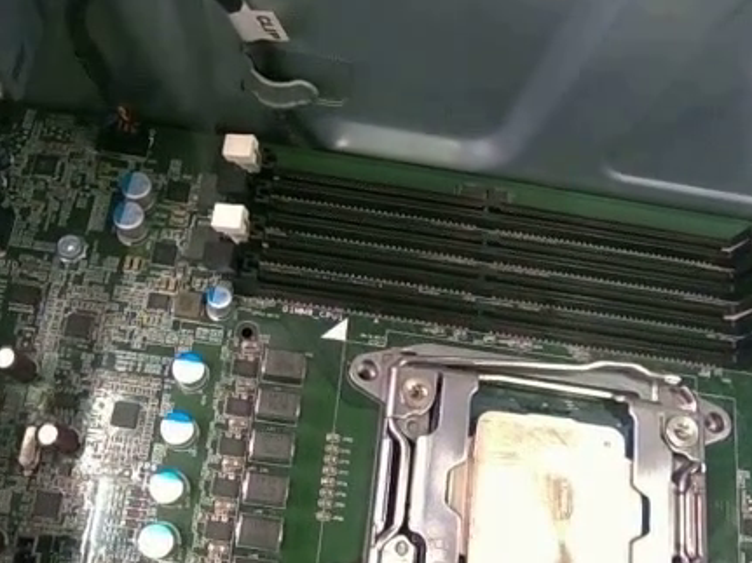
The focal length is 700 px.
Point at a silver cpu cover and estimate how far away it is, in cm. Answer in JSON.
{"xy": [536, 522], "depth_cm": 16.5}
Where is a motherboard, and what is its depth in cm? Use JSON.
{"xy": [180, 464], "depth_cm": 17.0}
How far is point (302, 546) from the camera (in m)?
0.167
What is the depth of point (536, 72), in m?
0.161
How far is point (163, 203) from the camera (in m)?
0.190
